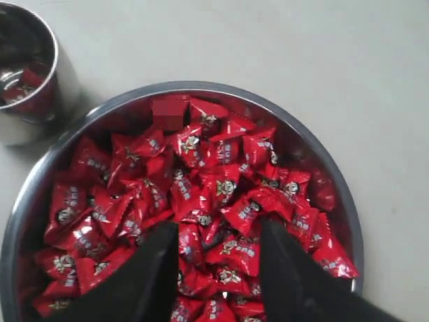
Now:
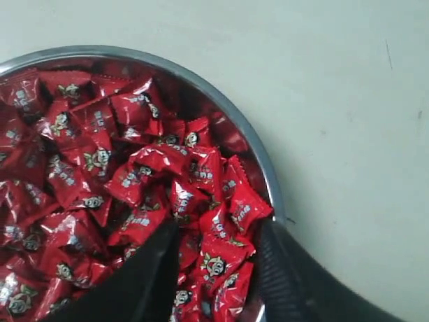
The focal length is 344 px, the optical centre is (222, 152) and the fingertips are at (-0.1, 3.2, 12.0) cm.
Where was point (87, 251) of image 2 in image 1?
[193, 262]
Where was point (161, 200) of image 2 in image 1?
[259, 235]
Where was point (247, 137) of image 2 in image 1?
[344, 204]
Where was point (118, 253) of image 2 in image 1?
[211, 270]
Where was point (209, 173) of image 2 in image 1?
[306, 224]
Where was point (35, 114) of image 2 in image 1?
[172, 130]
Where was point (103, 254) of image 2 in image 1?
[202, 269]
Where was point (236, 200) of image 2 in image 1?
[322, 254]
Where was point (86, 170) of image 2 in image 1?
[215, 195]
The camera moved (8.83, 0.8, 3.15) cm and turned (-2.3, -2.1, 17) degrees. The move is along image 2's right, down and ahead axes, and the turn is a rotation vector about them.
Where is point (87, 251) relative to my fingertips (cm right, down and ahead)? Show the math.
Match in image 1: (193, 262)
Lens distortion: small
Corrected for the turn = (193, 262) rotated by (2.3, 2.1, -17) degrees = (237, 249)
Disparity in x = 237 - 87 = 150 px
Pixels from centre = 237 - 222 = 15 px
Depth = (focal length * move right - pixels from centre * move ahead) / disparity = (344 * 8.83 - 15 * 3.15) / 150 = (3037.52 - 47.25) / 150 = 2990.27 / 150 = 19.9 cm
Right of the camera = (x - centre x) * depth / focal length = (87 - 222) * 19.9 / 344 = -7.8 cm
Down from the camera = (y - centre y) * depth / focal length = (251 - 152) * 19.9 / 344 = 5.7 cm
From the fingertips = (right, down, depth) - fingertips = (-7.8, 5.7, 19.9) - (-0.1, 3.2, 12.0) = (-7.7, 2.5, 7.9) cm
Between the fingers? no
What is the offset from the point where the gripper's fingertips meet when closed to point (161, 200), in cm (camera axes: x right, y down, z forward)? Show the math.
Match in image 1: (259, 235)
Lens distortion: small
Corrected for the turn = (259, 235) rotated by (2.3, 2.1, -17) degrees = (292, 205)
Disparity in x = 292 - 161 = 131 px
Pixels from centre = 292 - 222 = 70 px
Depth = (focal length * move right - pixels from centre * move ahead) / disparity = (344 * 8.83 - 70 * 3.15) / 131 = (3037.52 - 220.5) / 131 = 2817.02 / 131 = 21.5 cm
Right of the camera = (x - centre x) * depth / focal length = (161 - 222) * 21.5 / 344 = -3.8 cm
Down from the camera = (y - centre y) * depth / focal length = (200 - 152) * 21.5 / 344 = 3.0 cm
From the fingertips = (right, down, depth) - fingertips = (-3.8, 3.0, 21.5) - (-0.1, 3.2, 12.0) = (-3.7, -0.2, 9.5) cm
Between the fingers? no
